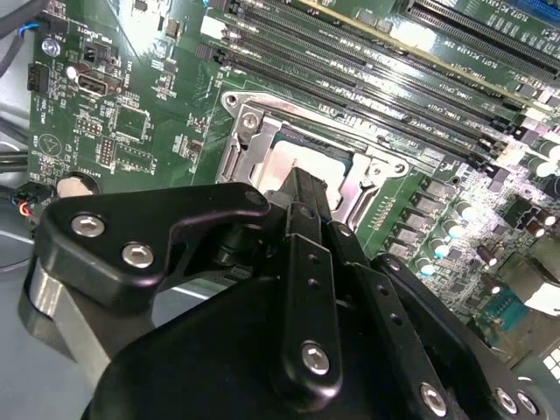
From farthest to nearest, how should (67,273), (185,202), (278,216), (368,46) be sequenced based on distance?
(368,46), (278,216), (185,202), (67,273)

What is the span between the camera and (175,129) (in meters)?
0.182

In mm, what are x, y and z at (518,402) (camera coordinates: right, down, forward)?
(56, 46, 81)

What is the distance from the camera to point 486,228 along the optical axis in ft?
0.663

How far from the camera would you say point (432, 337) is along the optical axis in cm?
10.2

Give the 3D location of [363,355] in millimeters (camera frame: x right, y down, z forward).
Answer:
(20, 34, 80)

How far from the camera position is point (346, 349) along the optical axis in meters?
0.080

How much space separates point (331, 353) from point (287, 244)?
0.038 metres

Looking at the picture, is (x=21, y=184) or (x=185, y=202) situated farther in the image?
(x=21, y=184)

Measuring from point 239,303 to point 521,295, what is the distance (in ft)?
0.614

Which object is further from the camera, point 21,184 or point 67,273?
point 21,184

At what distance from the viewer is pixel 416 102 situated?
0.170 meters

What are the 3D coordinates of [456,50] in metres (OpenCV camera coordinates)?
(0.082, -0.073, 0.159)

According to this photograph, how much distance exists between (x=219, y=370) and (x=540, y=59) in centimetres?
18.1

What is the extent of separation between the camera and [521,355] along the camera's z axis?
20.9 centimetres

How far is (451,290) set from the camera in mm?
223

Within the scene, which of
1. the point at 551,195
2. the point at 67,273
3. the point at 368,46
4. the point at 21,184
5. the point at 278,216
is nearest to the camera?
the point at 67,273

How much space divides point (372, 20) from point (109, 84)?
0.415 ft

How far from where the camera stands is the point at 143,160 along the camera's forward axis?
19.0 cm

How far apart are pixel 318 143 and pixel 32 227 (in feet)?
0.581

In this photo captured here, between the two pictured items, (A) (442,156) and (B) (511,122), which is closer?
(B) (511,122)

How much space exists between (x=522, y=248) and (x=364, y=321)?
172mm

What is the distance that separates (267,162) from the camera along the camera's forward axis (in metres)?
0.181
